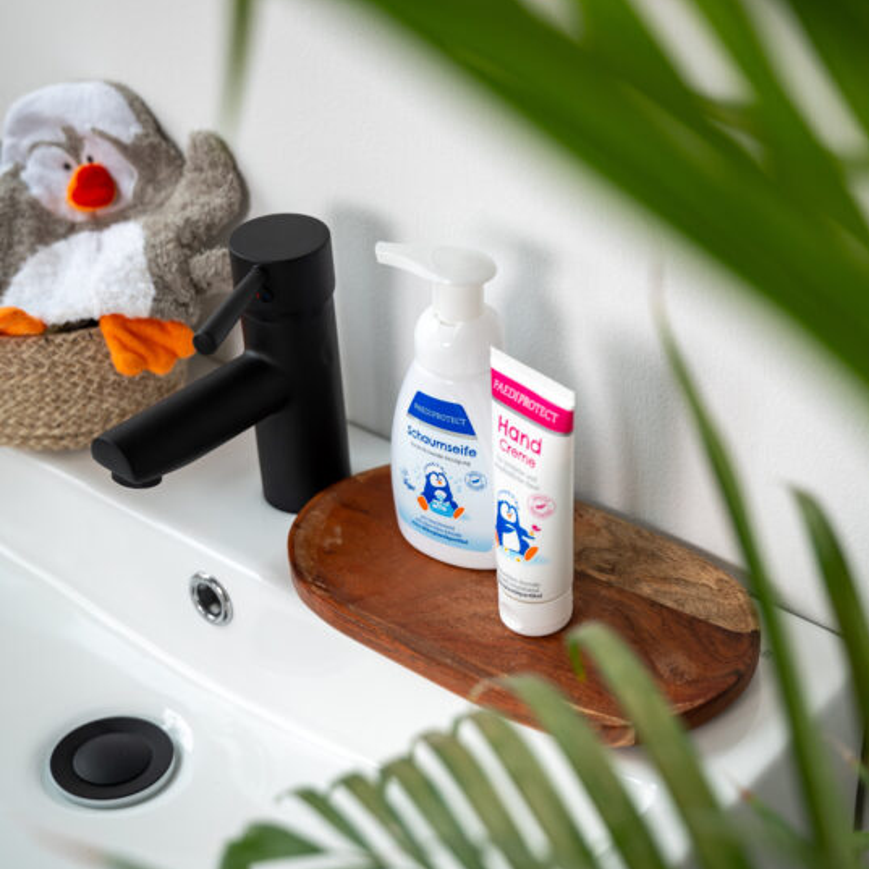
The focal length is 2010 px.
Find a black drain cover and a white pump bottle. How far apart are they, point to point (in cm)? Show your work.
Black drain cover: pixel (112, 759), depth ≈ 111.9 cm
White pump bottle: pixel (447, 408), depth ≈ 105.1 cm
Difference in the image plane ≈ 27.2 cm
Depth difference = 111.9 - 105.1 = 6.8 cm
Distance = sqrt(difference in the image plane^2 + depth difference^2) = sqrt(27.2^2 + 6.8^2) = 28.0 cm
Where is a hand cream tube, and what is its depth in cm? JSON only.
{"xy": [531, 497], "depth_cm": 99.6}
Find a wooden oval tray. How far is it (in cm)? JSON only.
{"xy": [471, 628], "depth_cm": 105.1}
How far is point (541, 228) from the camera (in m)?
1.072
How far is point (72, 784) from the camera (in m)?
1.110
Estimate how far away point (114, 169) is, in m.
1.266
